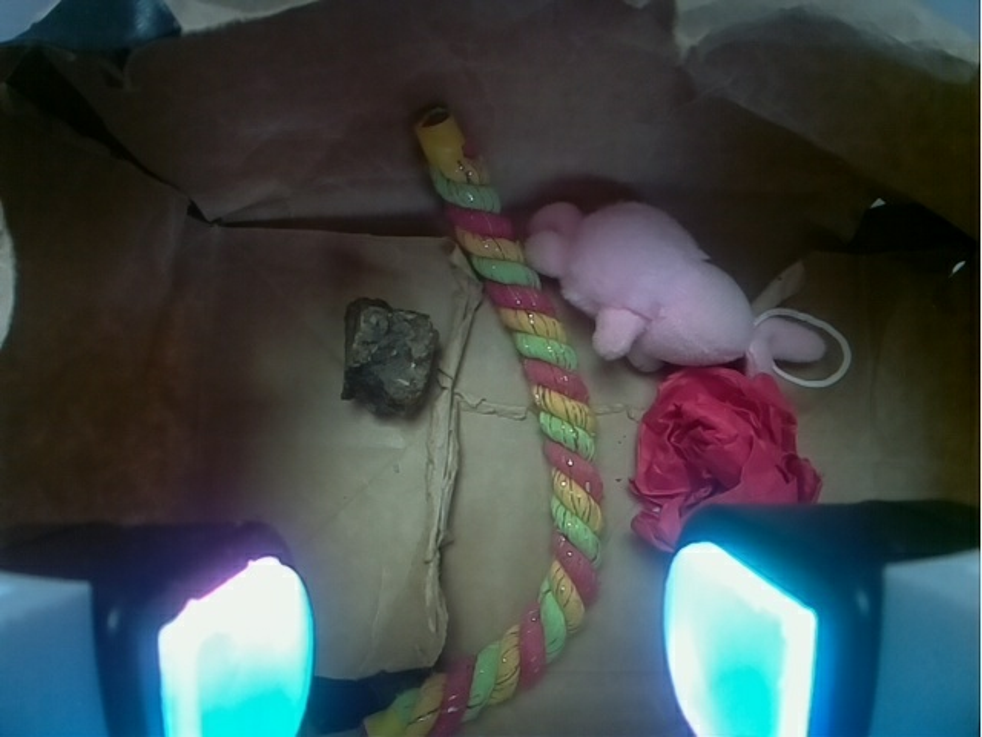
### If this shot were displayed mirrored, like a selfie preview, is the pink plush bunny on the left or right of the rock?
Left

### After img = np.fliplr(img), which side of the pink plush bunny is the rock on, left or right?
Right

